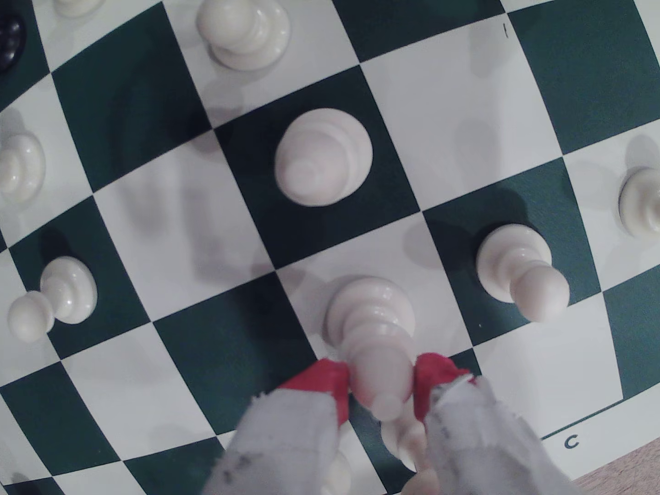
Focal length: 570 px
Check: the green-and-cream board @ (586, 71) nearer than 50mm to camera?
No
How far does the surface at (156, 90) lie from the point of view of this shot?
124mm or so.
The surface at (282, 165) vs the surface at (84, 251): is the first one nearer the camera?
Yes
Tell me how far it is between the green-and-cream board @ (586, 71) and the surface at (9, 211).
Best guess: 156mm.
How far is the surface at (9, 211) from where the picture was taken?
Somewhere near 134mm.
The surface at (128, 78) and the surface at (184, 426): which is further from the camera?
It's the surface at (184, 426).
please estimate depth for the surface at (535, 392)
Maybe 138mm.
